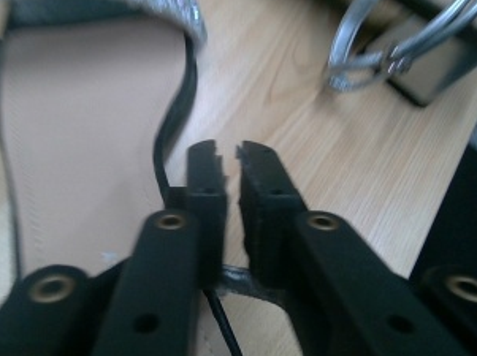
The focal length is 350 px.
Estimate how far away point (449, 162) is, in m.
0.18
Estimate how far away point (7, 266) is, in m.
0.13
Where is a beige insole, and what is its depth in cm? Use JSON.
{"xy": [91, 78], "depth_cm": 14.3}
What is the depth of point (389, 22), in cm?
20.2
